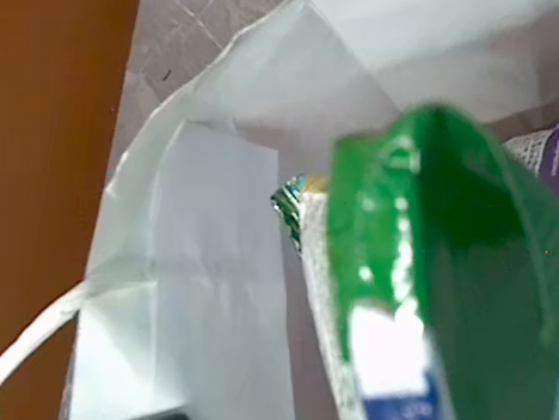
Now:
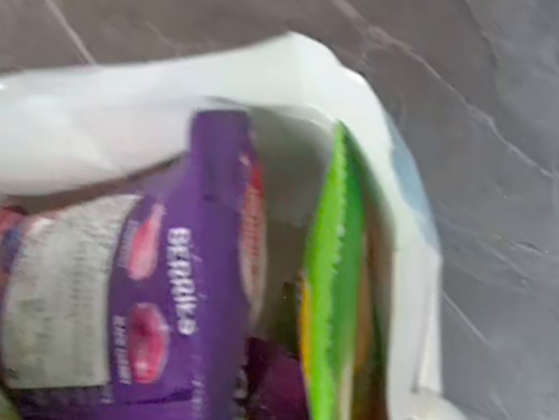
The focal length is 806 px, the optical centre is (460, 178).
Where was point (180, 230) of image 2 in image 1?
out of view
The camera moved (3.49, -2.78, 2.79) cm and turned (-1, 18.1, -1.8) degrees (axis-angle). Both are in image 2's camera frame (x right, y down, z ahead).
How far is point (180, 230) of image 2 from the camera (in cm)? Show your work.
In image 1: out of view, so can't triangulate
Estimated depth ~ 18.5 cm
